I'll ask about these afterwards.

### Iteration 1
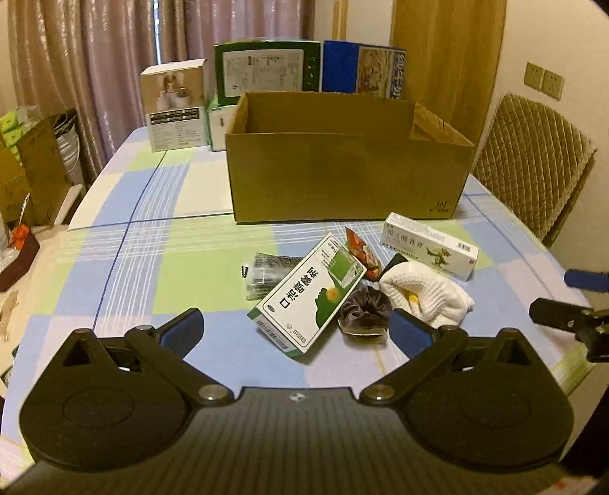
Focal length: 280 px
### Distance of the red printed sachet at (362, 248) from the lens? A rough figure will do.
That's 30cm.

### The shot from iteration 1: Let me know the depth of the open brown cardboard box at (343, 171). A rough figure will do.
Around 34cm.

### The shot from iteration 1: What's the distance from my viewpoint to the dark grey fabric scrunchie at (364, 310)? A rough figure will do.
Depth: 25cm.


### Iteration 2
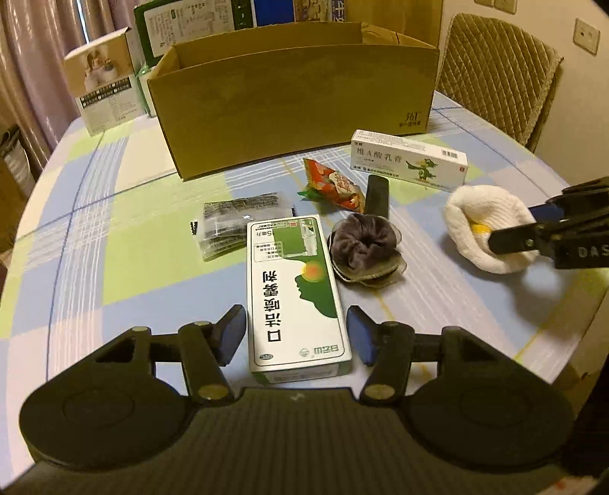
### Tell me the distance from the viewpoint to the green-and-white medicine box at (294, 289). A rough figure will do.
17cm, roughly.


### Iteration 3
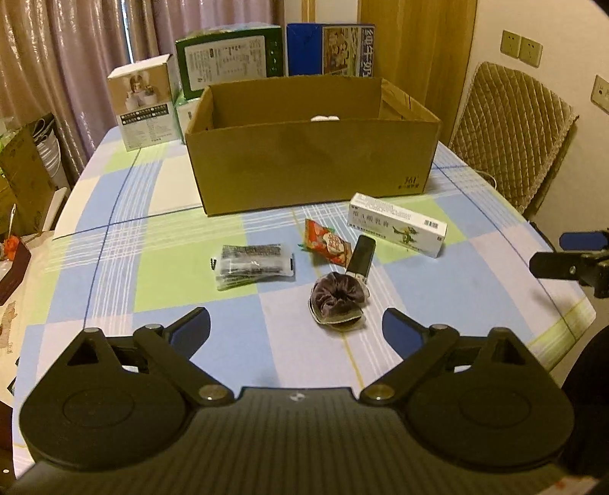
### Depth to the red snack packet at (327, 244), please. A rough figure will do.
Depth: 31cm.

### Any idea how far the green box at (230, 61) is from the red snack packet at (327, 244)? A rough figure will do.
Around 40cm, point to point.

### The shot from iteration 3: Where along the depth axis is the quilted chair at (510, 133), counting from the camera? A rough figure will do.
About 68cm from the camera.

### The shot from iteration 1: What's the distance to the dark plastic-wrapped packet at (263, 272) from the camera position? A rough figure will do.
29cm or so.

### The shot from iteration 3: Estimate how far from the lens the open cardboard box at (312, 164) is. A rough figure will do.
35cm or so.

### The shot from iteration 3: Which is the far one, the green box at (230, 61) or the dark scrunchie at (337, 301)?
It's the green box.

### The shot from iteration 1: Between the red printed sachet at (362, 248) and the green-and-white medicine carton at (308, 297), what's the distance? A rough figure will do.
Roughly 9cm.

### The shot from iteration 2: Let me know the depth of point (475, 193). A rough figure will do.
Maybe 18cm.

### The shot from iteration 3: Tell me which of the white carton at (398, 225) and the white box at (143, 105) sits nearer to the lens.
The nearer one is the white carton.

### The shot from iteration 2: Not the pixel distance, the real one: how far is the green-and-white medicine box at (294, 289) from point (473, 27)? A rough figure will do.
My estimate is 102cm.

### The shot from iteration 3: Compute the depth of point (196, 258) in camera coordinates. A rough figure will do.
It's roughly 34cm from the lens.

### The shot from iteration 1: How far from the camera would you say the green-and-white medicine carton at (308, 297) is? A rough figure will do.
Depth: 24cm.

